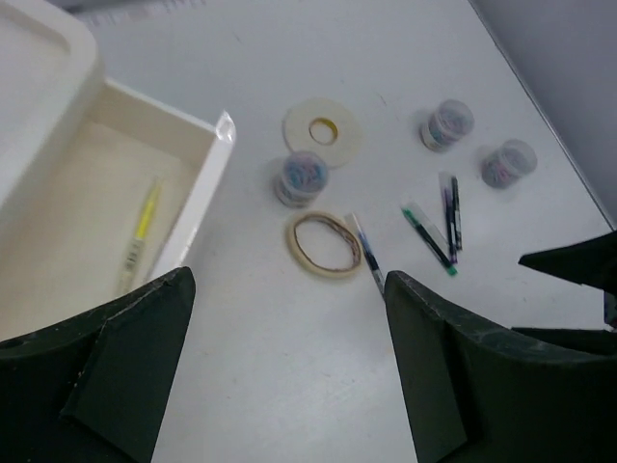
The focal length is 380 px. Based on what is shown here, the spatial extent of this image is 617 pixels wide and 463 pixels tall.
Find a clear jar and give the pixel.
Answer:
[301,177]

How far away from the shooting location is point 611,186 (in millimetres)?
654

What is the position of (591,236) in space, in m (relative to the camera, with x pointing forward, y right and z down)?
(0.614, 0.476, 0.003)

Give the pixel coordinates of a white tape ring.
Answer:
(321, 129)

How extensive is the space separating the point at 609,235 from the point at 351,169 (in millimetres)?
305

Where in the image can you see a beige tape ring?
(326, 244)

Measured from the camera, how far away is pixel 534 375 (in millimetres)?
55

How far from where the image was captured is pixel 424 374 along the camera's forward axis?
0.339 feet

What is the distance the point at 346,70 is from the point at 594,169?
479mm

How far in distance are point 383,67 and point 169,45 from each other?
32.4cm

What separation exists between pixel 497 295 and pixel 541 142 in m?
0.293

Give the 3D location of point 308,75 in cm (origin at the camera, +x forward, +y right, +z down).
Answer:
(56.2, 1.0, -23.7)

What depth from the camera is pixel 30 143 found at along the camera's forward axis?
0.208 meters

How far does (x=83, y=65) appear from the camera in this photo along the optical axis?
0.741ft

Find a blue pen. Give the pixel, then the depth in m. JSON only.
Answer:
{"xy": [366, 254], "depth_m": 0.508}

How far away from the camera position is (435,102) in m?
0.607

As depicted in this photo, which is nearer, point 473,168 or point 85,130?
point 85,130

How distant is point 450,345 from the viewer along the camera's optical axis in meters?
0.086

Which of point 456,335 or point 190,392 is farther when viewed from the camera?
point 190,392

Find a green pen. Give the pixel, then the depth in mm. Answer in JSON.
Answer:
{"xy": [429, 239], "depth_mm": 533}

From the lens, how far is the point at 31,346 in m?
0.072

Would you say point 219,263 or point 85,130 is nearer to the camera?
point 85,130
